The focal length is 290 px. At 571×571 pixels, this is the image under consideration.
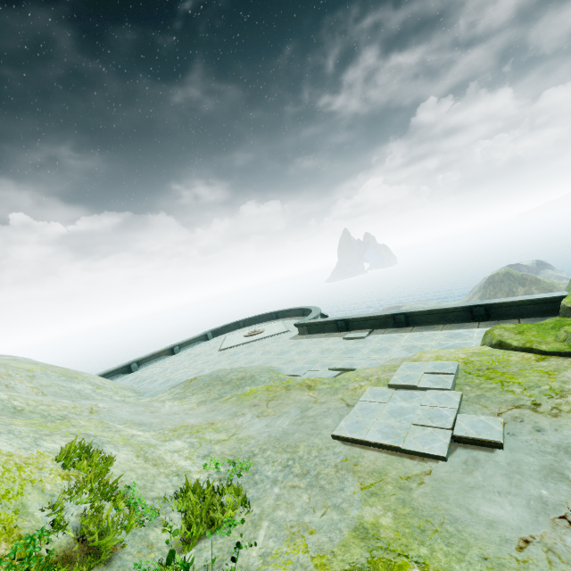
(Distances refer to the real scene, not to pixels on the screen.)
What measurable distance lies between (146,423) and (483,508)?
8.39 metres

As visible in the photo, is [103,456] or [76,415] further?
[76,415]

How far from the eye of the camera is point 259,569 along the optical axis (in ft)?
12.6

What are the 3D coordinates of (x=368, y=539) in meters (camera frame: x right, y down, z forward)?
(1.15, 3.54, 3.98)

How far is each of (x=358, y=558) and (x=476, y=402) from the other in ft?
15.3

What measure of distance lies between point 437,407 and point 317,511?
3.64 m

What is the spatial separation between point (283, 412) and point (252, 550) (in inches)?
170

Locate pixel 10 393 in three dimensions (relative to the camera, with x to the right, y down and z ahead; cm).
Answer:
(-742, 292, 770)

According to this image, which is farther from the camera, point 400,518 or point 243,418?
point 243,418

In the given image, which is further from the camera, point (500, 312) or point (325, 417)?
point (500, 312)

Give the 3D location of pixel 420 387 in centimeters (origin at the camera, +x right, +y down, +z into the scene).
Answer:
(359, 271, 758)

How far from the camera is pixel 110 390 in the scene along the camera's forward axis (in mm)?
14938

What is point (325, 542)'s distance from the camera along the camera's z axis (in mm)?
4016

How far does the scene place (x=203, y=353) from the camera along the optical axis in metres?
22.6

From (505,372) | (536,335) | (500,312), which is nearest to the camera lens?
(505,372)

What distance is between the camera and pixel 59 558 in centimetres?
375

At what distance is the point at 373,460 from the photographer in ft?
18.5

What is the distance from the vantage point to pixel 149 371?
840 inches

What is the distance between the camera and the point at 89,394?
13578 mm

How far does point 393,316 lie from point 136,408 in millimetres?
13096

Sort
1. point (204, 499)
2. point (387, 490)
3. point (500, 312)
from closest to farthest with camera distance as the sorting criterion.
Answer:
point (387, 490) < point (204, 499) < point (500, 312)

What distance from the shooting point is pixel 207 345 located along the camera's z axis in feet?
84.0

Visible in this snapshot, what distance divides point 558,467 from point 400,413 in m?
2.76
